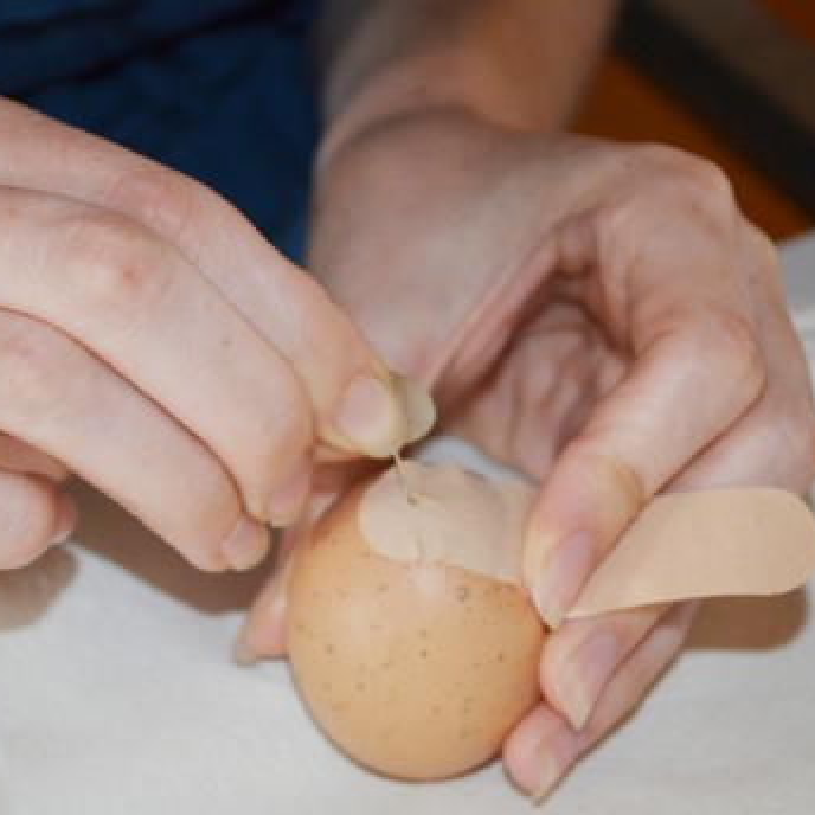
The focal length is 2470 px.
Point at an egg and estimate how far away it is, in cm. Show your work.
Position in the image: (415, 621)
Edges: (408, 778), (425, 465)
Size in pixels = √((425 - 408)² + (778 - 465)²) = 313 px
Real size ≈ 5.2 cm
Depth = focal length × real size / size in pixels = 2470 × 5.2 / 313 = 41.0 cm
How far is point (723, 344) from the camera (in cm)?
40.2
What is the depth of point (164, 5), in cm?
48.4
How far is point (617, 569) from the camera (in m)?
0.398
